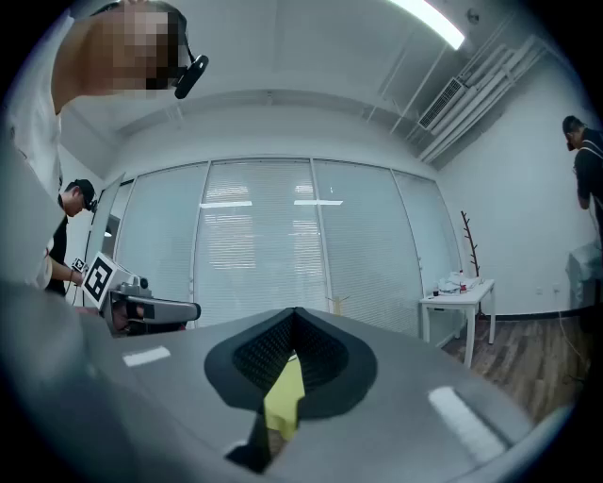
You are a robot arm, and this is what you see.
Question: How far away does the mug tree at <336, 305> sit from the point where this was shot in centimetres?
Answer: It's 74.6 cm away.

Question: What's the distance to the spot at <180, 195> from the camera position in centimetres?
Answer: The camera is 112.3 cm from the spot at <180, 195>.

Question: How far away does the spot at <239, 242> sit from the point where this was shot in centimetres?
Answer: 110.9 cm from the camera.

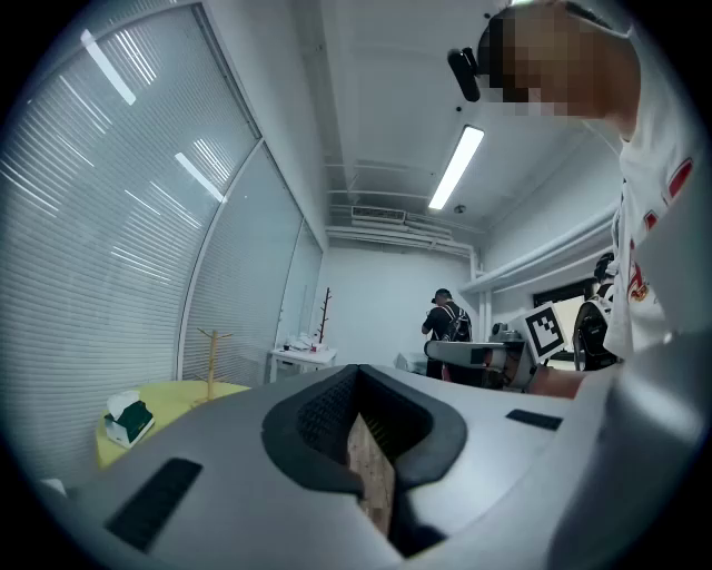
Question: How far away does the mug tree at <213, 362> sit from the point where this was shot in centimetres?
Answer: It's 51.4 cm away.

Question: What's the distance to the spot at <437, 263> from the camera position in centimetres?
Answer: The camera is 312.5 cm from the spot at <437, 263>.

Question: How far away does the spot at <348, 340> sit from the point where this was shot in centimetres?
Answer: 271.9 cm from the camera.

